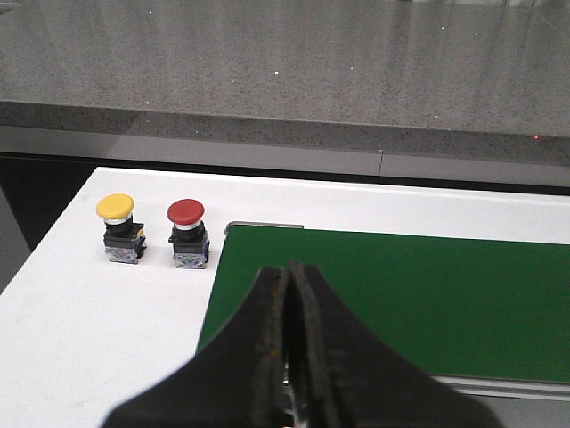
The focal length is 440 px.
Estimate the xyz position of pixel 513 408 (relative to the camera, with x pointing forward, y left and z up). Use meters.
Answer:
(0.344, -0.176, -0.165)

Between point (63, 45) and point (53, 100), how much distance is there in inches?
9.06

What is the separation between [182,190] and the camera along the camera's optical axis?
0.615 m

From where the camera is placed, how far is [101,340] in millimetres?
423

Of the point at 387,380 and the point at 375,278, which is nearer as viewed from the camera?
the point at 387,380

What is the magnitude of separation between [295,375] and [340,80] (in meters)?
0.593

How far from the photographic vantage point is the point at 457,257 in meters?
0.421

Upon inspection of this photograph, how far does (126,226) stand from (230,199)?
0.159 metres

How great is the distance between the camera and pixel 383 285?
39.2 cm

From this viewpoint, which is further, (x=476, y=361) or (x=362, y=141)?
(x=362, y=141)

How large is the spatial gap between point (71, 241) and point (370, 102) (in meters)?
0.431

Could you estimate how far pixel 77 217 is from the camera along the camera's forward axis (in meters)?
0.565

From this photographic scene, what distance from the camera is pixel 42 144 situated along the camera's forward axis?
65.1cm

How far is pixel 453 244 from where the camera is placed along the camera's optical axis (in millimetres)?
433

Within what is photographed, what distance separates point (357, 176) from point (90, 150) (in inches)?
15.49

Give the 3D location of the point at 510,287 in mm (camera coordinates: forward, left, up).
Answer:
(393, -199, -81)

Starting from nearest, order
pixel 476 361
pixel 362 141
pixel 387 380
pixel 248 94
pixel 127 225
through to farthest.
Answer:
pixel 387 380
pixel 476 361
pixel 127 225
pixel 362 141
pixel 248 94

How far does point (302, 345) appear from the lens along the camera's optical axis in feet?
0.295

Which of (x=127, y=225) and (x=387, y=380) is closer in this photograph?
(x=387, y=380)

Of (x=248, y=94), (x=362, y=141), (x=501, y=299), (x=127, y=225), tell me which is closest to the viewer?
(x=501, y=299)

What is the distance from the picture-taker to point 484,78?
697 millimetres

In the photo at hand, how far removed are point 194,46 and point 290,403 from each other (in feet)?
2.139

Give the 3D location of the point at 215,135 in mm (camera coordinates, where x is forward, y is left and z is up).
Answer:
(609, 99, 84)
